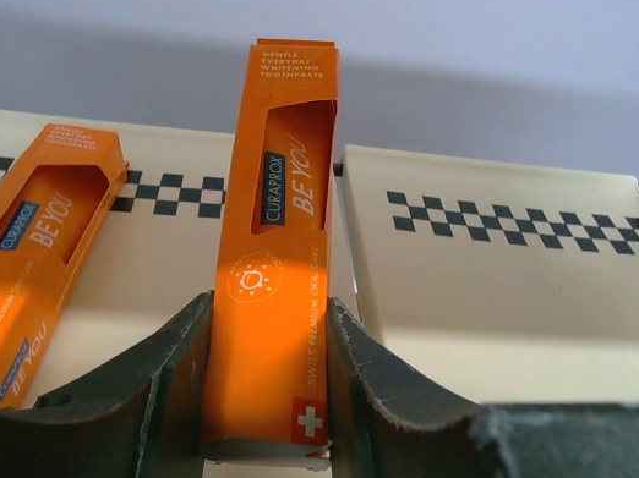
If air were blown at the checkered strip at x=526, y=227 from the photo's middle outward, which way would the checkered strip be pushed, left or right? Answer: right
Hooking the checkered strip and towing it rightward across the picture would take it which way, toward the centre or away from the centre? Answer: away from the centre
